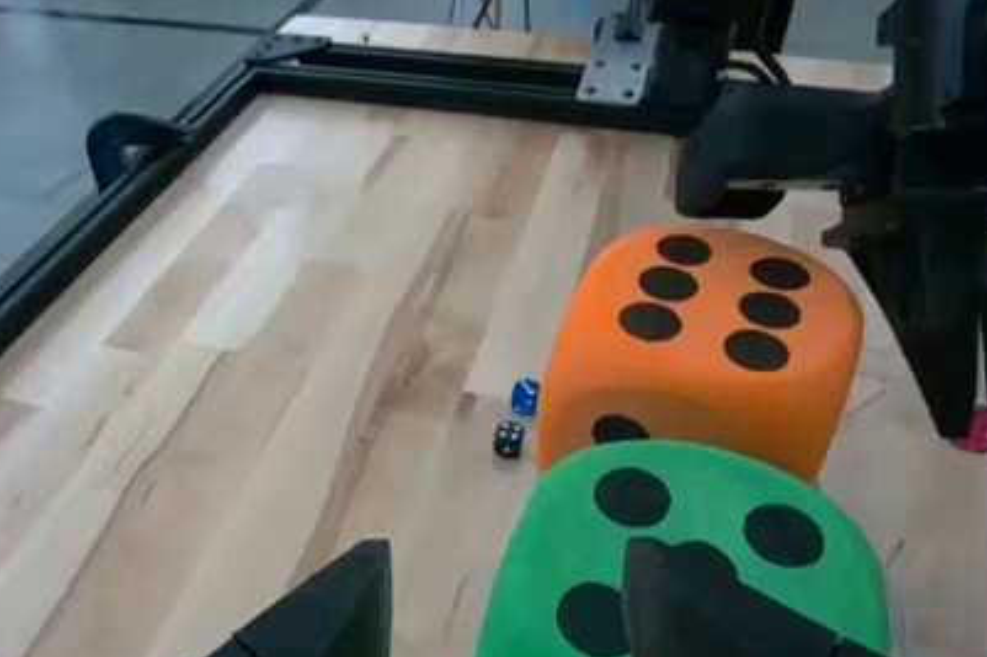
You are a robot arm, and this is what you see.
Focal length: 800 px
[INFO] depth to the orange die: 8.2 inches
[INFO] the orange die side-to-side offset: right 2.3 inches
